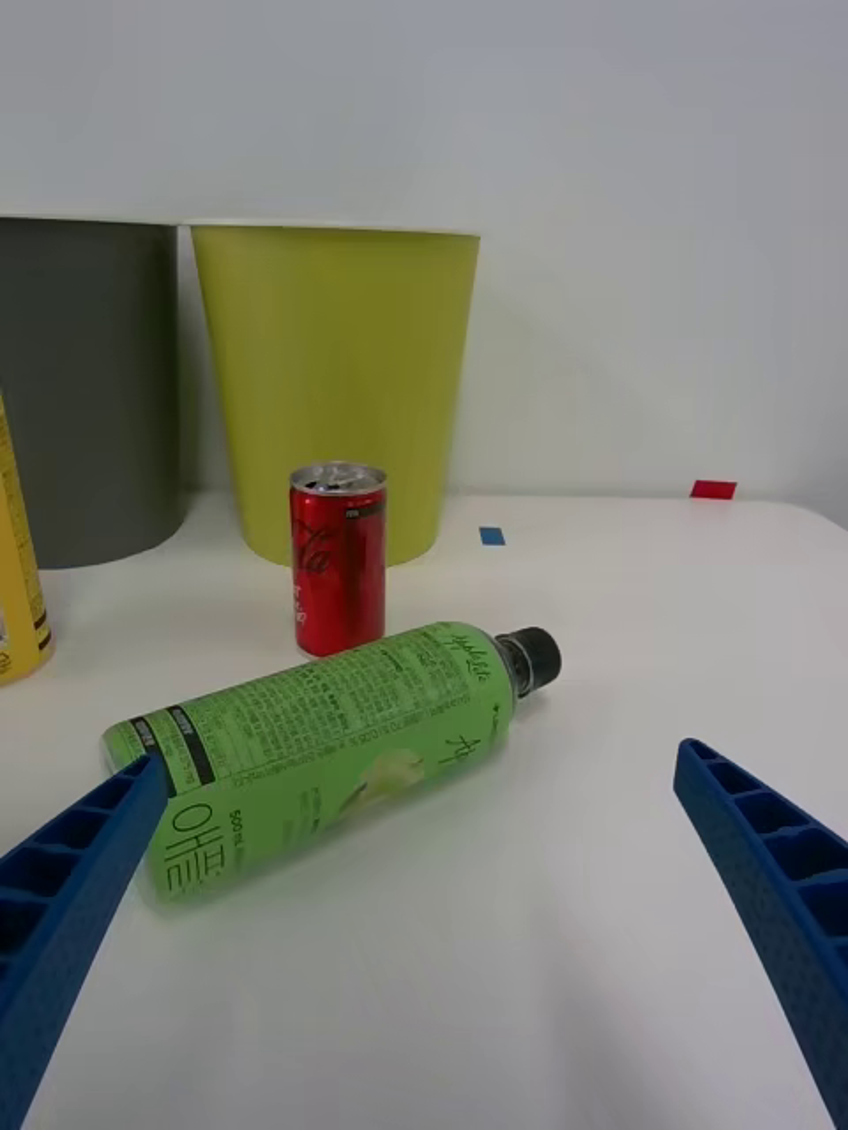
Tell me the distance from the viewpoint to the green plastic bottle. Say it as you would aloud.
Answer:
Twenty-four centimetres.
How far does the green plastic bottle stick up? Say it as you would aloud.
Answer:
Six centimetres.
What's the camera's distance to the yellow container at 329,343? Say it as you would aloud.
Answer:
Forty-two centimetres.
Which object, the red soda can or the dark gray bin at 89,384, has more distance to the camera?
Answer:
The dark gray bin.
